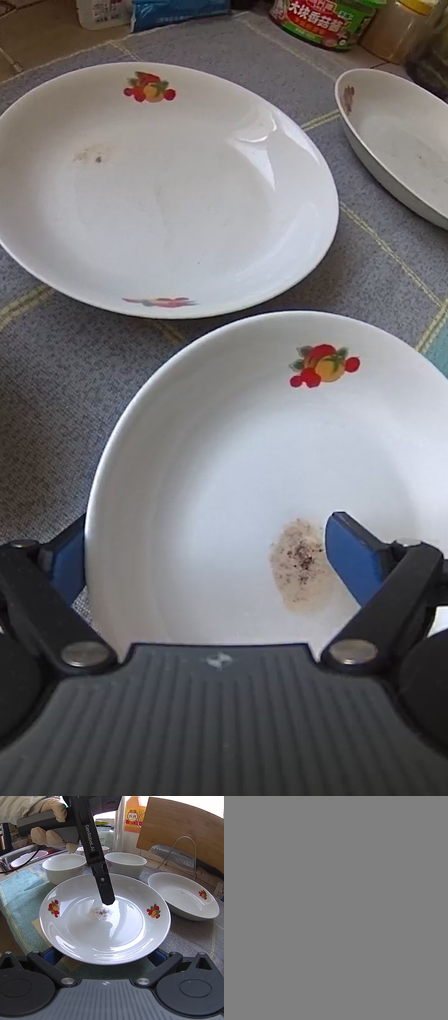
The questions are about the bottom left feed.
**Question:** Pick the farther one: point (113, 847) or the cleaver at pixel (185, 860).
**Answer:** Point (113, 847), it's more distant.

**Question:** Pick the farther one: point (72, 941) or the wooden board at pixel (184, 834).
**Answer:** The wooden board at pixel (184, 834), it's more distant.

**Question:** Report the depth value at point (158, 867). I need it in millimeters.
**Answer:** 430 millimeters or so.

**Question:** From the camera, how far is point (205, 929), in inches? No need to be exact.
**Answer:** The camera is 8 inches from point (205, 929).

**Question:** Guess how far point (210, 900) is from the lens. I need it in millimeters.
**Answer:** Estimated at 250 millimeters.

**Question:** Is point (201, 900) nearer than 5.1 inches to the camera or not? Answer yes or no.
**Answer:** no

